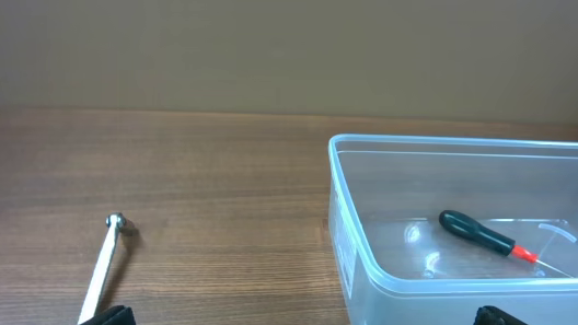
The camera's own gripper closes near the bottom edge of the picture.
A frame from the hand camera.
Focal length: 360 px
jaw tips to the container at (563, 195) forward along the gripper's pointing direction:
0.284 metres
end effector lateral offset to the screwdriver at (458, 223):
Right by 0.158 metres
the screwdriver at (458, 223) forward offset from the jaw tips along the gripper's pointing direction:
0.252 metres
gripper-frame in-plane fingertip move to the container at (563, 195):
Right by 0.285 metres, down by 0.098 metres
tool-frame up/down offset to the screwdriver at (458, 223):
Down by 0.116 metres
